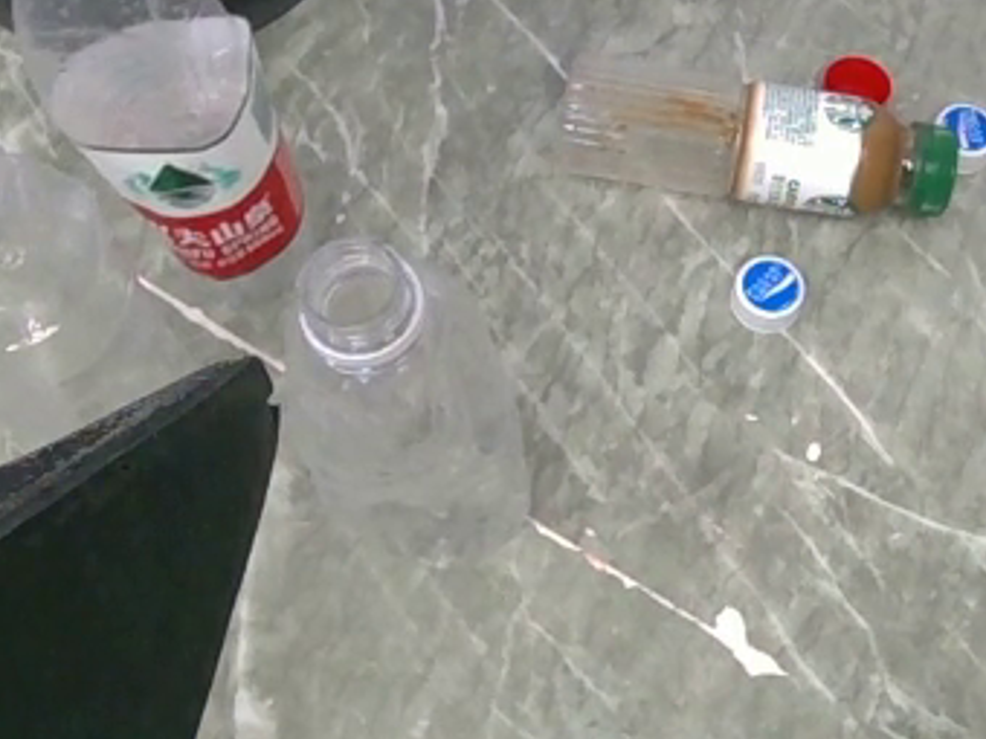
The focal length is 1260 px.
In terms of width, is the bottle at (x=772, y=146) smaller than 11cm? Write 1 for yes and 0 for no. 1
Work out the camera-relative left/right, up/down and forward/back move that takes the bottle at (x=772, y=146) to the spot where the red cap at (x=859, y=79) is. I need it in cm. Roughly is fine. Right by 5cm, up by 4cm and forward by 7cm.
